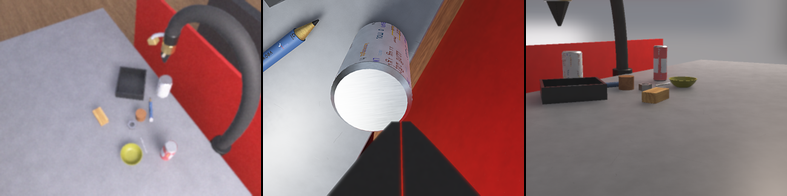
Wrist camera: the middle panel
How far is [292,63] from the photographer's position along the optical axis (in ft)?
1.027

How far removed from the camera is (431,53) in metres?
1.244

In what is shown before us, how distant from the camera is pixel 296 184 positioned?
0.433 metres

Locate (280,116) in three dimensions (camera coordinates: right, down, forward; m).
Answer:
(-0.163, 0.027, 0.357)

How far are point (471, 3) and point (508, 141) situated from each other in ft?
2.262

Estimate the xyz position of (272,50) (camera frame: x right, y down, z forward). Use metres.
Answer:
(-0.141, -0.055, 0.287)

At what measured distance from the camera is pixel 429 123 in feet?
3.094

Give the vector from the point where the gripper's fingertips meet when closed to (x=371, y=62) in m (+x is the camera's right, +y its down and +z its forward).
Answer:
(-0.020, -0.039, 0.078)

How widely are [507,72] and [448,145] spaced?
0.888ft

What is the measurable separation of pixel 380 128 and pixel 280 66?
18.2cm

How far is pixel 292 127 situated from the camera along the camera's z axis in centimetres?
36.6

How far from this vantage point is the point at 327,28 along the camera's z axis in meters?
0.289

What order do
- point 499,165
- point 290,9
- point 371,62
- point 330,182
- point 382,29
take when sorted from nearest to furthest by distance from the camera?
point 371,62
point 382,29
point 290,9
point 330,182
point 499,165

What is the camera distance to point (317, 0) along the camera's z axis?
0.273 meters

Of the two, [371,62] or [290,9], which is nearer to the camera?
[371,62]

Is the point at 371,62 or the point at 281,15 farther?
the point at 281,15

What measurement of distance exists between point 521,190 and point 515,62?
0.984 ft

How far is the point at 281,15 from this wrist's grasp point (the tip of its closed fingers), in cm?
24.5

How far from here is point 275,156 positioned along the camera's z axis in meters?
0.398

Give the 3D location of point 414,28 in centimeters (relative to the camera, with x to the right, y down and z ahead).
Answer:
(2.4, -8.1, 28.7)

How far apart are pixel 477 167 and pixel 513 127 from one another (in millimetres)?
131

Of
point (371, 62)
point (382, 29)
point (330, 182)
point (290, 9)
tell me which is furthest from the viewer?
point (330, 182)

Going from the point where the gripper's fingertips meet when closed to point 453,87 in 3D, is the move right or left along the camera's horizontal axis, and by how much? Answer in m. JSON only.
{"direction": "right", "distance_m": 0.207}

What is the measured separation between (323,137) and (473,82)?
0.520 m

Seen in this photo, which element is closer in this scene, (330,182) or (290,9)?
(290,9)

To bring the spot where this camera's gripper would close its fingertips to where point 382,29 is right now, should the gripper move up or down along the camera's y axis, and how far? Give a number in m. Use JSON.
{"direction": "up", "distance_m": 0.083}

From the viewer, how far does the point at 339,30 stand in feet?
0.951
